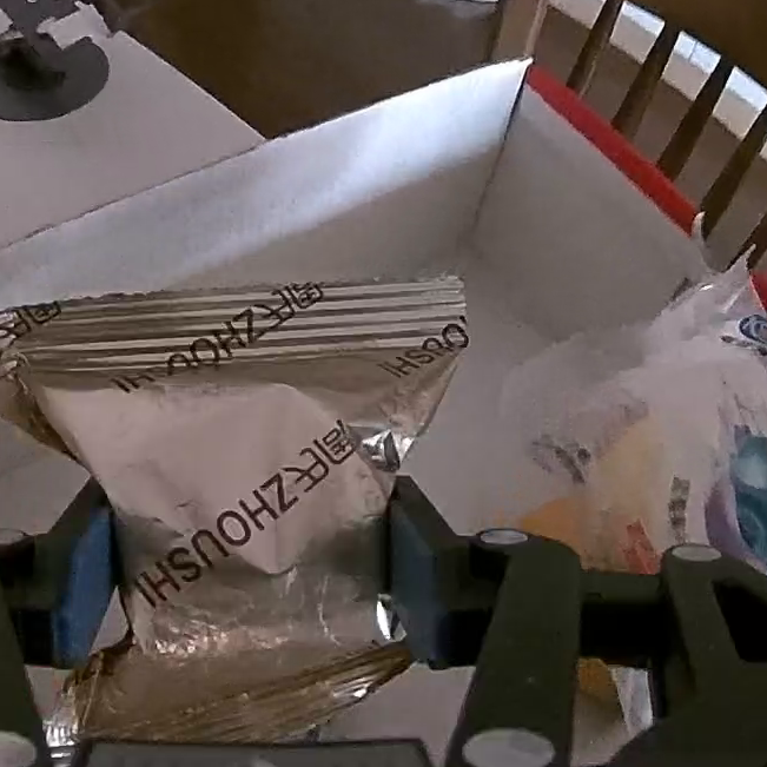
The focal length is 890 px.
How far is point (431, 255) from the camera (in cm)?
38.5
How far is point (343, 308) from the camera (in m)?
0.134
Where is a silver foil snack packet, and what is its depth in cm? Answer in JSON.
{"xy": [243, 427], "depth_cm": 12.7}
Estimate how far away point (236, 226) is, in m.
0.300
